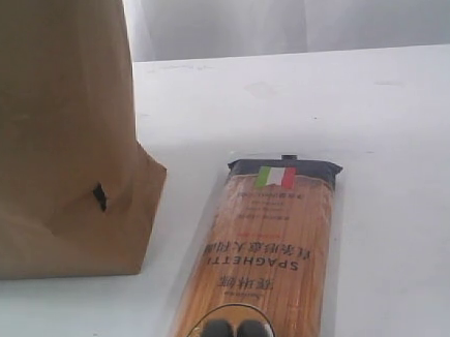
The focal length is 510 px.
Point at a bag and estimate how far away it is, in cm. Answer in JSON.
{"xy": [26, 178], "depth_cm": 30.9}
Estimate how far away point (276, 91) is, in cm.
59.3
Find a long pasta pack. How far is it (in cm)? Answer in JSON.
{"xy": [261, 266], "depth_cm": 32.5}
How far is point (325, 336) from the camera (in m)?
0.31
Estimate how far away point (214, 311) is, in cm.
30.0
